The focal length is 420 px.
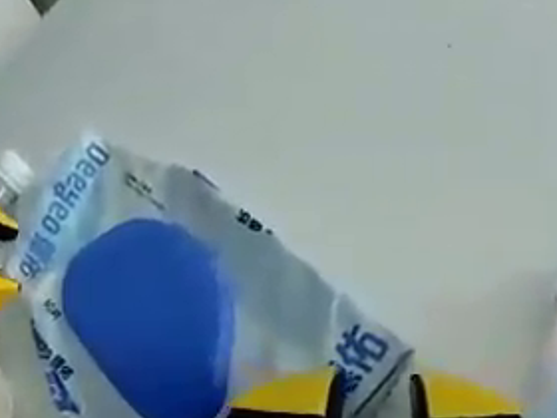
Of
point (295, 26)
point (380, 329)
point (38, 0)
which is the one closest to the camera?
point (380, 329)

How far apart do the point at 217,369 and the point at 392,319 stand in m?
0.067

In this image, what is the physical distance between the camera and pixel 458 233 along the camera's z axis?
0.492 ft

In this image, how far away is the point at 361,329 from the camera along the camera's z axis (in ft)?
0.439

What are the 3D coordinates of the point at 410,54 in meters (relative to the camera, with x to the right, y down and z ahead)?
(0.070, -0.085, 0.210)

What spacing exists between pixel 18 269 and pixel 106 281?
8.1 centimetres

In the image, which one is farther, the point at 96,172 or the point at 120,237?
the point at 96,172

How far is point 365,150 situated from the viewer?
0.612 ft

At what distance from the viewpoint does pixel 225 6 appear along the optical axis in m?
0.312

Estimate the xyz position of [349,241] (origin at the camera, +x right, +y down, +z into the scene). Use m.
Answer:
(0.028, 0.013, 0.166)

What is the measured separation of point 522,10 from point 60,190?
29.2cm

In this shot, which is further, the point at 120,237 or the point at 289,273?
the point at 120,237

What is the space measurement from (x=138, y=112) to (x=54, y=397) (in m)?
0.185

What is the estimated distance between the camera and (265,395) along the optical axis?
0.323ft

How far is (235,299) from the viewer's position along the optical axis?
0.160m

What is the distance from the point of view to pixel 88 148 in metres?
0.226

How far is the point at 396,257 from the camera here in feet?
0.509

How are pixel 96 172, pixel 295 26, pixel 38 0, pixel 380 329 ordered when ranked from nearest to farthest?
pixel 380 329, pixel 96 172, pixel 295 26, pixel 38 0

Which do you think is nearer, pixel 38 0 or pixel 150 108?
pixel 150 108

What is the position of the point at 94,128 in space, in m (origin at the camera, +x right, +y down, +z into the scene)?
(-0.138, -0.056, 0.286)

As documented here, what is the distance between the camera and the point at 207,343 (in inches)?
6.08

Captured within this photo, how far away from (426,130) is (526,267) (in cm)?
7.9

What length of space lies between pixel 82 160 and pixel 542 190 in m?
0.235
